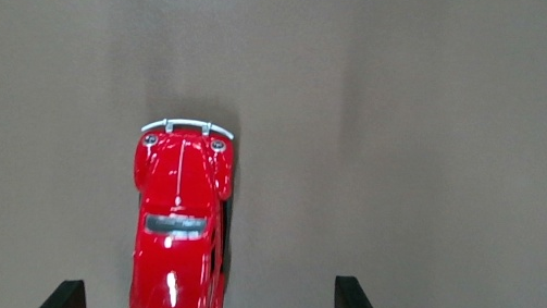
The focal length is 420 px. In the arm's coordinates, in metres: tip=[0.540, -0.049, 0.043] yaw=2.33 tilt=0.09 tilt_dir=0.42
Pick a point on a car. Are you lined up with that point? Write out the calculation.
Car: at (184, 156)
Going straight down, the gripper lands at: (216, 264)
Gap right in the image ≈ -0.013 m
Gap up in the image ≈ 0.046 m
Image right, in the arm's axes = (cos(yaw), sin(yaw)) = (cos(2.33), sin(2.33)) = (-0.688, 0.725)
Image up, in the arm's axes = (-sin(yaw), cos(yaw)) = (-0.725, -0.688)
Move = gap right × image right + gap up × image up = -0.013 × (-0.688, 0.725) + 0.046 × (-0.725, -0.688) = (-0.024, -0.041) m
Target = tip + move = (0.540, -0.049) + (-0.024, -0.041) = (0.516, -0.090) m
Length of the move = √((-0.024)² + (-0.041)²) = 0.048 m
Lined up (within 0.02 m)? 0.048 ≥ 0.02, so no
